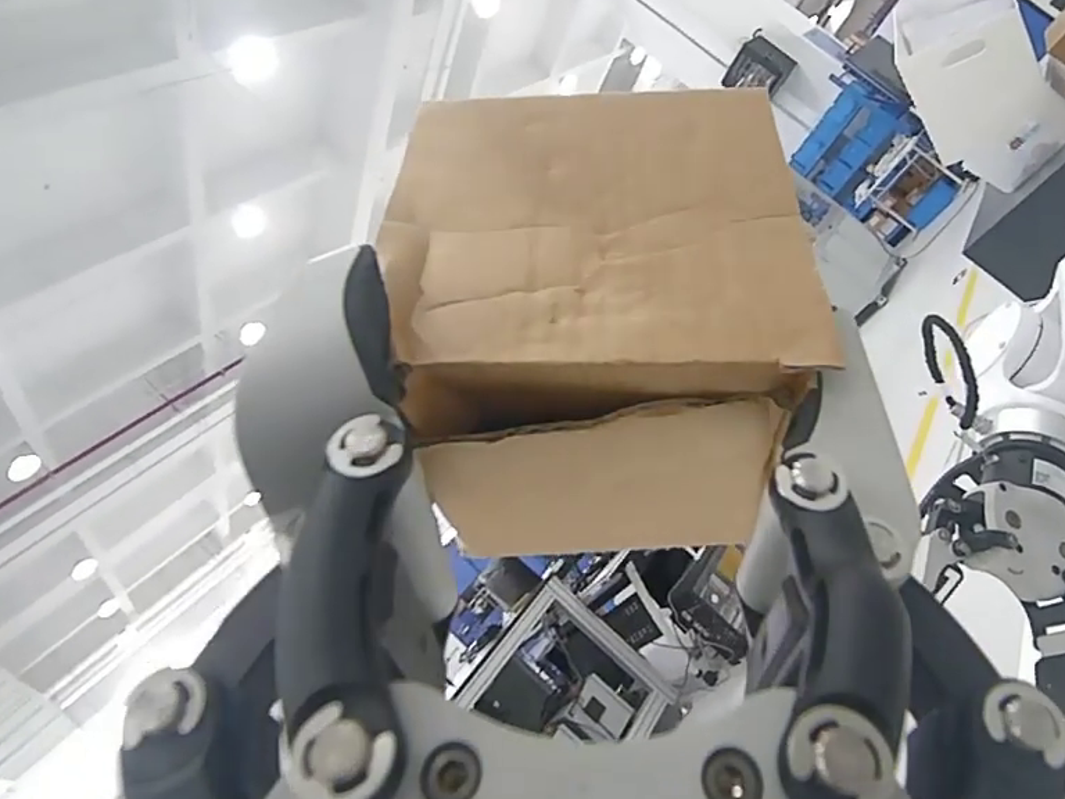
Input: Tell me if the box at (609,304) is wider than 2in. (yes/no)
Output: Yes
Input: I'd like the distance from the camera to the box at (609,304). In inches, please. Leave out the unit.
Output: 4
